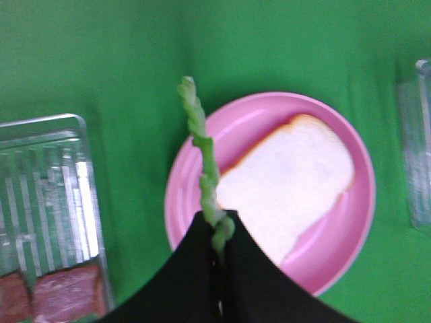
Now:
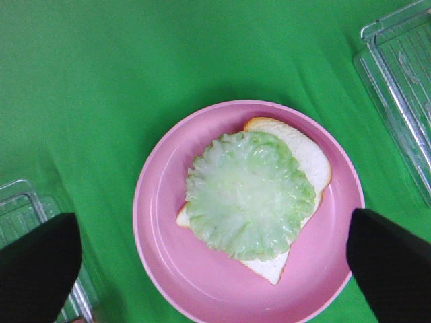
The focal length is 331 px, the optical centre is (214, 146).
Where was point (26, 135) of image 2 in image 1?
[75, 68]
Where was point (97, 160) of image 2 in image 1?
[141, 113]
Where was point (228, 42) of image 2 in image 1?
[293, 33]
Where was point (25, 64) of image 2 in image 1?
out of view
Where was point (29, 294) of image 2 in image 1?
on the gripper
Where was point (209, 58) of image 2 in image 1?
[272, 44]
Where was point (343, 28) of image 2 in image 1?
[394, 53]
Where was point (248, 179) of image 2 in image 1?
[283, 170]
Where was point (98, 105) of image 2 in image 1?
[156, 59]
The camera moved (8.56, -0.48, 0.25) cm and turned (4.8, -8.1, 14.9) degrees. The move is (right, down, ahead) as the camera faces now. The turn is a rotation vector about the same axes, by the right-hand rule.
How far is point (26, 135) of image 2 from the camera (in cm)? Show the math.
Same point in image 1: (75, 68)
Lens distortion: small
Corrected for the turn = (75, 68) rotated by (-4.8, 8.1, -14.9) degrees = (117, 130)
Shift in x = 117 − 26 = 91 px
Pixels from centre = 117 − 214 = -97 px
Depth = (focal length × move right − pixels from centre × move ahead) ÷ shift = (331 × 8.56 − (-97) × 0.25) ÷ 91 = (2833.36 − (-24.25)) ÷ 91 = 2857.61 ÷ 91 = 31.4 cm
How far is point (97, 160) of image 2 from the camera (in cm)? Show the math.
Same point in image 1: (141, 113)
Lens distortion: small
Corrected for the turn = (141, 113) rotated by (-4.8, 8.1, -14.9) degrees = (186, 154)
Shift in x = 186 − 97 = 89 px
Pixels from centre = 186 − 214 = -28 px
Depth = (focal length × move right − pixels from centre × move ahead) ÷ shift = (331 × 8.56 − (-28) × 0.25) ÷ 89 = (2833.36 − (-7)) ÷ 89 = 2840.36 ÷ 89 = 31.9 cm
